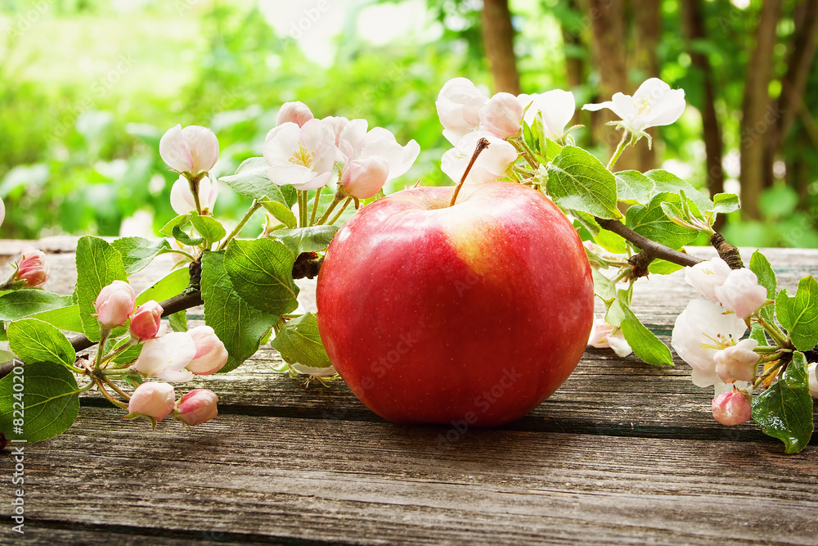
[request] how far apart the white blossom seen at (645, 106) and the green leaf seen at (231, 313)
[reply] 146 millimeters
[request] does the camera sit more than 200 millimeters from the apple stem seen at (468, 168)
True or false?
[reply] true
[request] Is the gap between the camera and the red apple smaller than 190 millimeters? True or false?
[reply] false
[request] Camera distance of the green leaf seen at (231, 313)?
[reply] 316 millimeters
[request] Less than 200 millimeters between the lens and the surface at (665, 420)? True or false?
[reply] false
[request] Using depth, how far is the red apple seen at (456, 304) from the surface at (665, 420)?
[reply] 77 millimeters
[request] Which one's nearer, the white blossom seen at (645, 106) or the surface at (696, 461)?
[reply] the surface at (696, 461)
